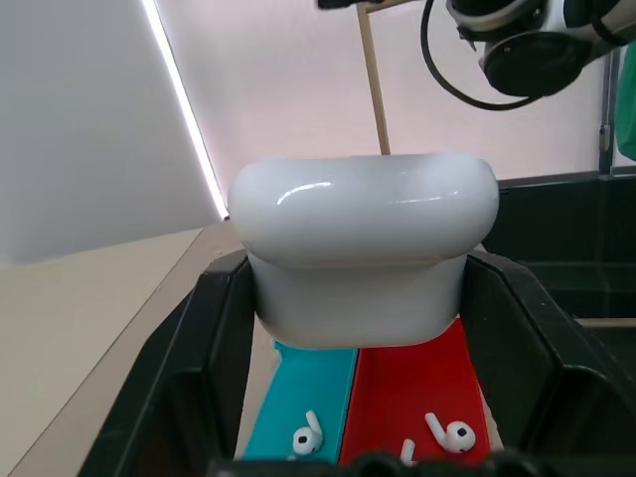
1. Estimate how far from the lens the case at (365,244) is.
3.0 inches
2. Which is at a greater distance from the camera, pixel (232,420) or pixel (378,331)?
Pixel (378,331)
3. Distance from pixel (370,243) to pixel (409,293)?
0.8 inches
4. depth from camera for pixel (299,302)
3.5 inches
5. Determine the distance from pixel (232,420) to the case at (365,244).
1.6 inches
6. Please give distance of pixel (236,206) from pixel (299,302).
1.1 inches
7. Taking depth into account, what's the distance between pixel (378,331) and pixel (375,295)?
0.4 inches
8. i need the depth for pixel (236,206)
3.0 inches
